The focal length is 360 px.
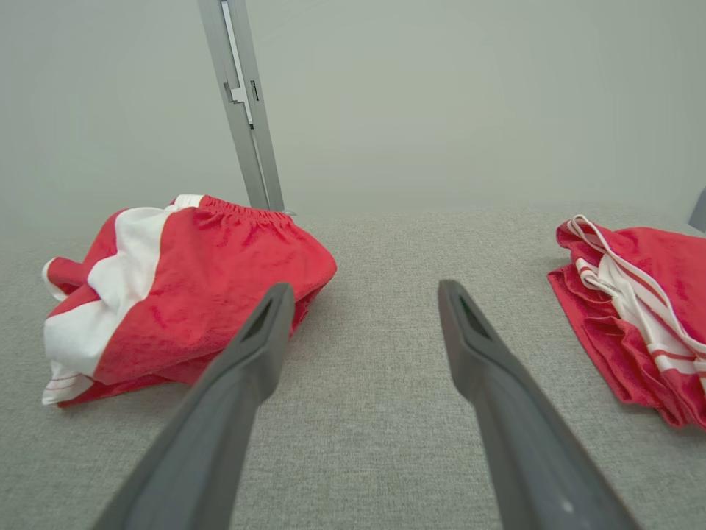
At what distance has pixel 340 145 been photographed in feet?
2.395

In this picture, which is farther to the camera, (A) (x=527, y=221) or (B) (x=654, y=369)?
(A) (x=527, y=221)

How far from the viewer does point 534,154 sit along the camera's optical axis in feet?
2.411

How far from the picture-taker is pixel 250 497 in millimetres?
178

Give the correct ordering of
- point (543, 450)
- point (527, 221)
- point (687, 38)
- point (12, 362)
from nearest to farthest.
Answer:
point (543, 450), point (12, 362), point (527, 221), point (687, 38)

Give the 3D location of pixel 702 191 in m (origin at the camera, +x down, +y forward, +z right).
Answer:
(-0.162, 0.774, 0.773)

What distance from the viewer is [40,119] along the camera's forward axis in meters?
0.705

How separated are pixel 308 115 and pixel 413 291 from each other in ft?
1.730

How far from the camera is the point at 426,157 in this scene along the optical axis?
74.0cm

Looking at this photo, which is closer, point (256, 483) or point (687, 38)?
point (256, 483)

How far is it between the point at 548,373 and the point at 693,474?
7.9cm

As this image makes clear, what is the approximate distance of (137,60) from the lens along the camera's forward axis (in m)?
0.651

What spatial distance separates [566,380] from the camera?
0.714 ft

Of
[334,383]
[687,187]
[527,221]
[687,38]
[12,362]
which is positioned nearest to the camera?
[334,383]

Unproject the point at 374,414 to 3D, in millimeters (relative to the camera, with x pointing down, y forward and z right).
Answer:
(86, 208, 12)

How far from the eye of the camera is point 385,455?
0.190 meters

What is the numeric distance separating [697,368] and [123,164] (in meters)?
0.919

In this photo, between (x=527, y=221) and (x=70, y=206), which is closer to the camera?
(x=527, y=221)

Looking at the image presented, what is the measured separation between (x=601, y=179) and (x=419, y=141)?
15.90 inches

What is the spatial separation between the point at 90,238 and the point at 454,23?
0.658m

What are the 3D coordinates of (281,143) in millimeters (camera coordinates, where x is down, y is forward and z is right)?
(-246, 730, -145)

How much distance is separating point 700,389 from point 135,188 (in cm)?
92.0

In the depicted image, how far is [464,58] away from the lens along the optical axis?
644mm
